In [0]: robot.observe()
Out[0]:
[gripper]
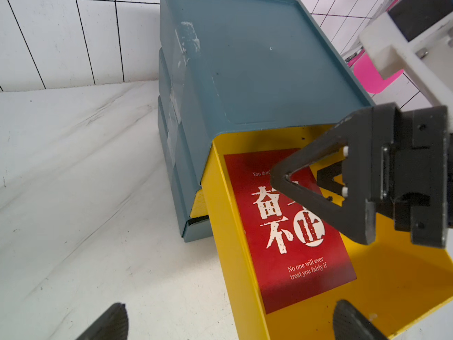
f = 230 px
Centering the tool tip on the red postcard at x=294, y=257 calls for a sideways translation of 6.5cm right.
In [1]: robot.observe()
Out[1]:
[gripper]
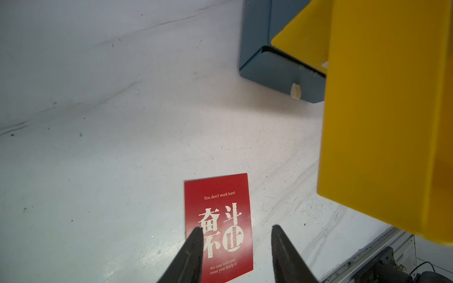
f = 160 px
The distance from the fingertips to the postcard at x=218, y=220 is 14.5cm.
